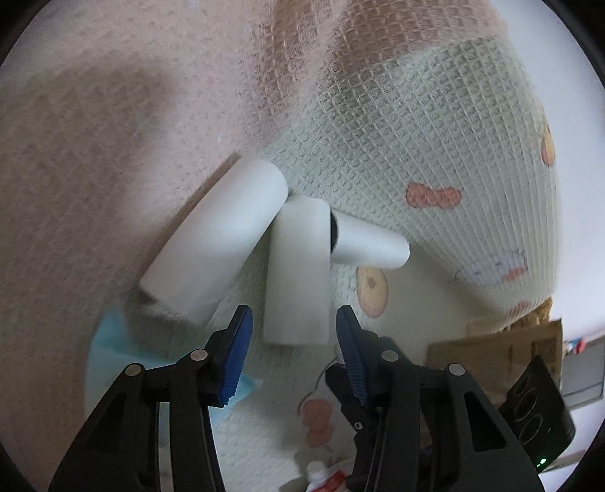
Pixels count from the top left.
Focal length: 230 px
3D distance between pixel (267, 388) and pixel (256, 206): 12 cm.
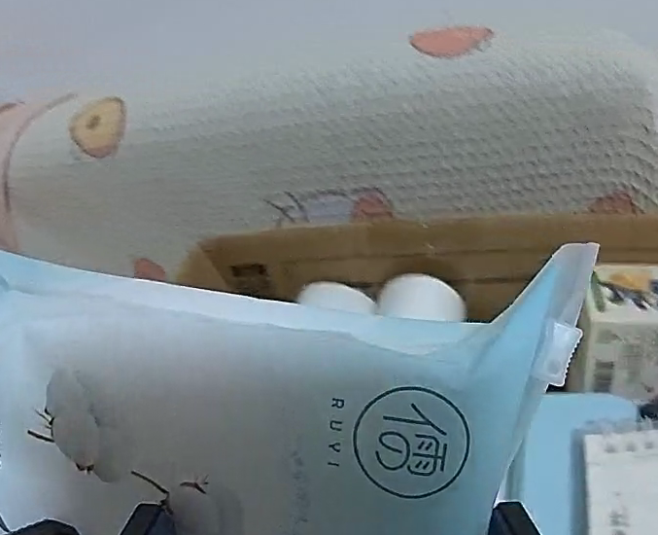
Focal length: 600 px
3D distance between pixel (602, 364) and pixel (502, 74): 17 cm.
